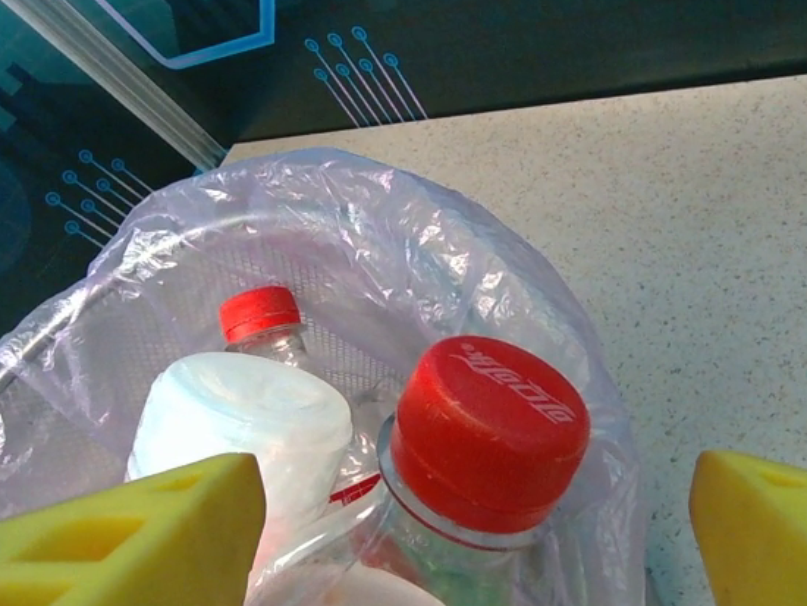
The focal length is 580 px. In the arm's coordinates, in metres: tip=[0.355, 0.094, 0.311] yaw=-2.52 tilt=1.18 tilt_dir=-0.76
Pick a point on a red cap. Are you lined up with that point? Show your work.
Red cap: pixel (489, 439)
Where the gripper would land if it went straight down: (475, 481)
Offset right in the image ≈ 0.009 m
Offset up in the image ≈ 0.001 m
Image right, in the arm's axes = (cos(yaw), sin(yaw)) = (cos(-2.52), sin(-2.52)) = (-0.813, -0.582)
Image up, in the arm's axes = (-sin(yaw), cos(yaw)) = (0.582, -0.813)
Move = offset right * image right + offset up * image up = 0.009 * (-0.813, -0.582) + 0.001 * (0.582, -0.813) = (-0.007, -0.006) m
Target = tip + move = (0.355, 0.094) + (-0.007, -0.006) = (0.348, 0.088) m
Distance to move = sqrt((-0.007)^2 + (-0.006)^2) = 0.009 m
Lined up (within 0.02 m)? 0.009 < 0.02, so yes
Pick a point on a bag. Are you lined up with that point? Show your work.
Bag: pixel (395, 263)
Where the gripper would land if it went straight down: (475, 481)
Offset right in the image ≈ -0.028 m
Offset up in the image ≈ 0.066 m
Image right, in the arm's axes = (cos(yaw), sin(yaw)) = (cos(-2.52), sin(-2.52)) = (-0.813, -0.582)
Image up, in the arm's axes = (-sin(yaw), cos(yaw)) = (0.582, -0.813)
Move = offset right * image right + offset up * image up = -0.028 * (-0.813, -0.582) + 0.066 * (0.582, -0.813) = (0.061, -0.037) m
Target = tip + move = (0.355, 0.094) + (0.061, -0.037) = (0.416, 0.057) m
Distance to move = sqrt(0.061^2 + (-0.037)^2) = 0.071 m
Lined up (within 0.02 m)? 0.071 >= 0.02, so no
